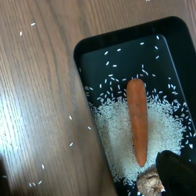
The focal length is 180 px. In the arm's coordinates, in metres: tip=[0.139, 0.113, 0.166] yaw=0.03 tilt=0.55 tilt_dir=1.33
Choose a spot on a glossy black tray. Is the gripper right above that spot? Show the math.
Glossy black tray: pixel (195, 81)
Going straight down, the gripper lands at: (54, 128)
Error right in the image ~ 0.219 m
Error up in the image ~ 0.074 m
Image right, in the arm's axes = (cos(yaw), sin(yaw)) = (cos(0.03), sin(0.03)) = (1.000, 0.030)
Image up, in the arm's axes = (-sin(yaw), cos(yaw)) = (-0.030, 1.000)
Move = error right * image right + error up * image up = 0.219 * (1.000, 0.030) + 0.074 * (-0.030, 1.000) = (0.217, 0.081) m
Target = tip + move = (0.139, 0.113) + (0.217, 0.081) = (0.356, 0.194) m
Distance to move = sqrt(0.217**2 + 0.081**2) = 0.232 m
Lined up (within 0.02 m)? 0.232 >= 0.02, so no
